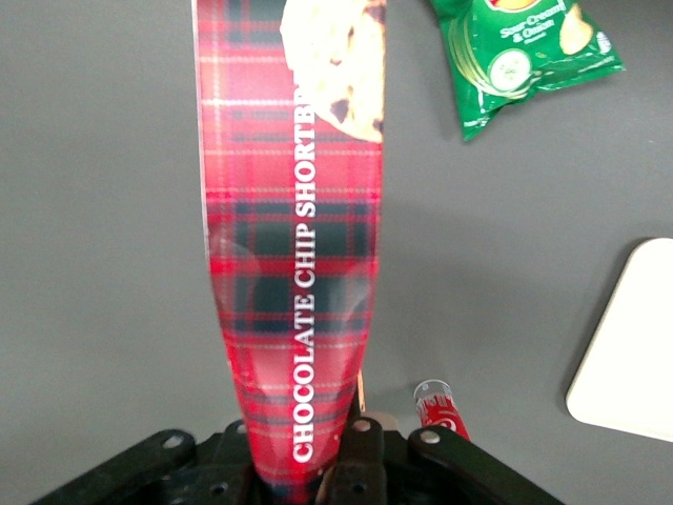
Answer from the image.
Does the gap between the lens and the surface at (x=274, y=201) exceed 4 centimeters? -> yes
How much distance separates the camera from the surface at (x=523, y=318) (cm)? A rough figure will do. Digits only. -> 53
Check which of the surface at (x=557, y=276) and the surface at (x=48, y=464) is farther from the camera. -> surface at (x=48, y=464)
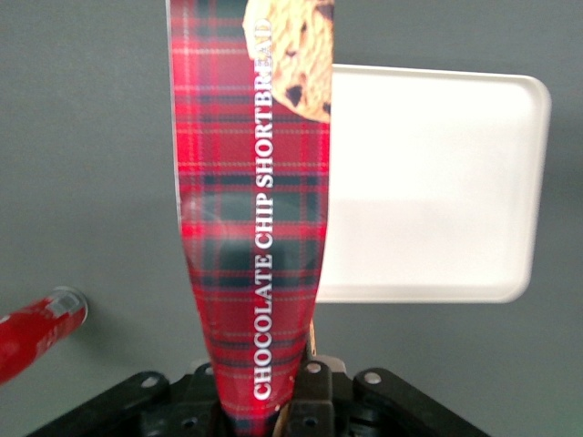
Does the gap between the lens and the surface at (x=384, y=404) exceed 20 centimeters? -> no
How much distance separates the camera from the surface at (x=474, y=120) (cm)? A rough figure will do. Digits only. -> 42
